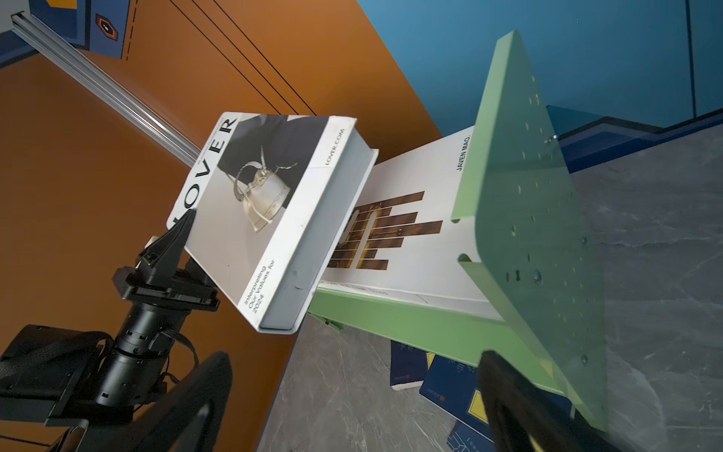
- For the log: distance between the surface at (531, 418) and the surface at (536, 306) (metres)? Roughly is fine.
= 0.12
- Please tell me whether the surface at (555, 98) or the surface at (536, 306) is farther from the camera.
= surface at (555, 98)
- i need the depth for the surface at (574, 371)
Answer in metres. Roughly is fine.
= 0.21
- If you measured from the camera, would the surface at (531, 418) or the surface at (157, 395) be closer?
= surface at (531, 418)
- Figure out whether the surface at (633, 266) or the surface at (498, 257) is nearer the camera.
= surface at (498, 257)
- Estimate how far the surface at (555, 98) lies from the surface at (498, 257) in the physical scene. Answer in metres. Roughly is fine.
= 0.44
